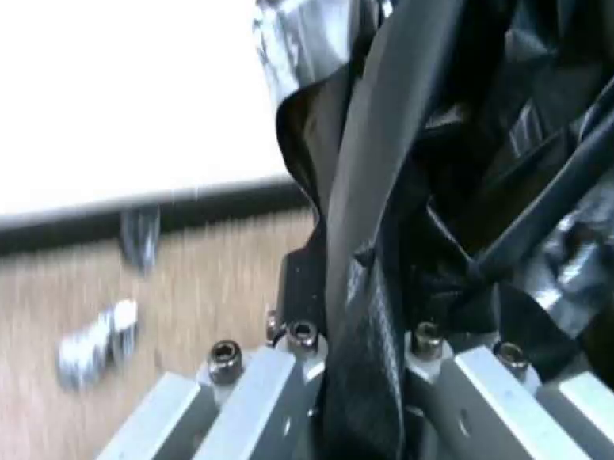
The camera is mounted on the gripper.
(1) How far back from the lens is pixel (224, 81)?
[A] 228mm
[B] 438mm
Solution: B
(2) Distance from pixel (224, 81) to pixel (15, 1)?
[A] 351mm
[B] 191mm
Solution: B
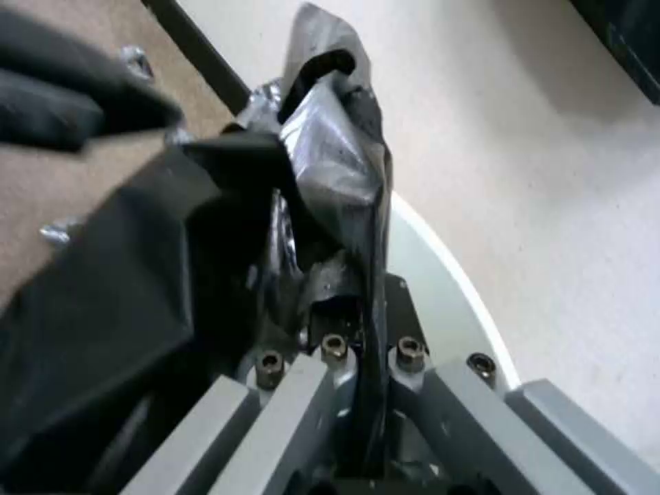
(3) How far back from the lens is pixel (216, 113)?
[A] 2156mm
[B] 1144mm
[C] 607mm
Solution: C
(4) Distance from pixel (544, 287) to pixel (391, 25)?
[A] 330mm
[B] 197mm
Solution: A
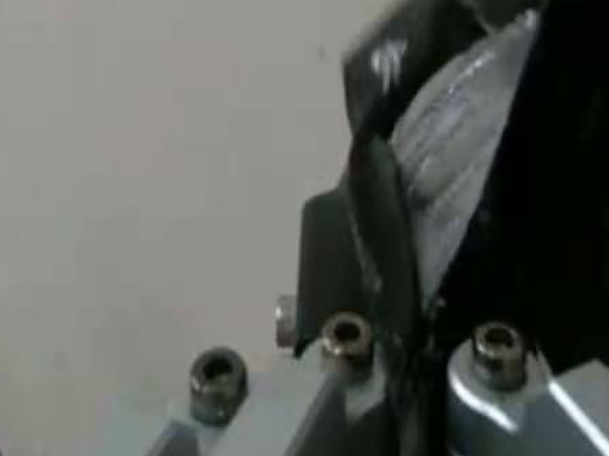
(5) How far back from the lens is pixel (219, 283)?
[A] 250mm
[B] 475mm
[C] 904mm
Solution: B
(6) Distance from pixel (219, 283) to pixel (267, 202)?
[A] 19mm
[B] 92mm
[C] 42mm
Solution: B
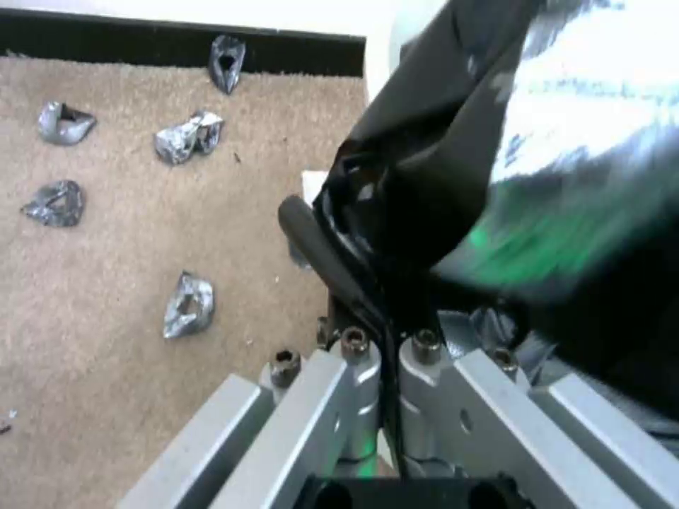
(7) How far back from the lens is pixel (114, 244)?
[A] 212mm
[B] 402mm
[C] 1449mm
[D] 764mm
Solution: B
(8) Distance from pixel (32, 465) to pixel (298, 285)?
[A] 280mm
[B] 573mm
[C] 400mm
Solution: A
